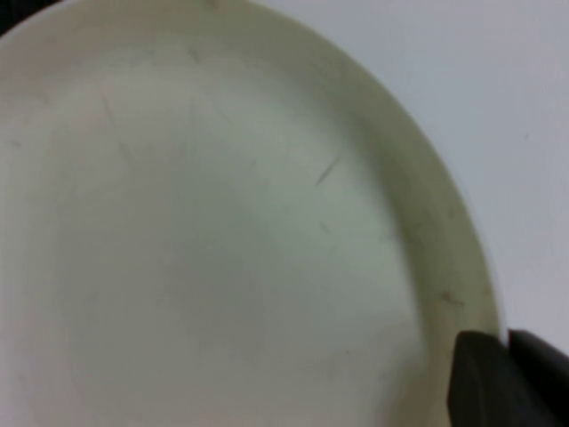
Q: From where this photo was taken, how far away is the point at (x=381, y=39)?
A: Depth: 30.4 cm.
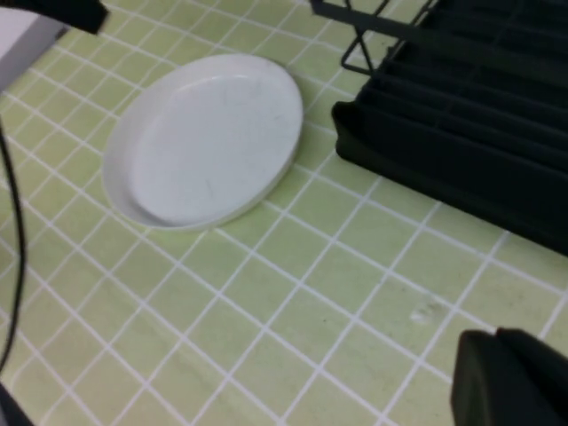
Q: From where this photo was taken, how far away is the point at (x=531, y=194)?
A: Depth: 33.8 cm.
